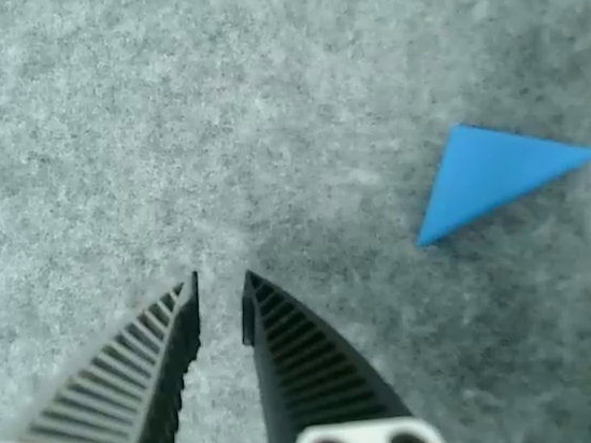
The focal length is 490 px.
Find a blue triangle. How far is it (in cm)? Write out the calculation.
Location: (494, 179)
Edge pixels: (468, 126), (507, 201)
Size in pixels = sqrt((507 - 468)^2 + (201 - 126)^2) = 85 px
Actual size ≈ 2.1 cm
Distance = focal length * actual size / size in pixels = 490 * 2.1 / 85 = 12.1 cm
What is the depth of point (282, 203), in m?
0.137
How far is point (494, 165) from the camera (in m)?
0.122
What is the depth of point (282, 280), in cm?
13.5
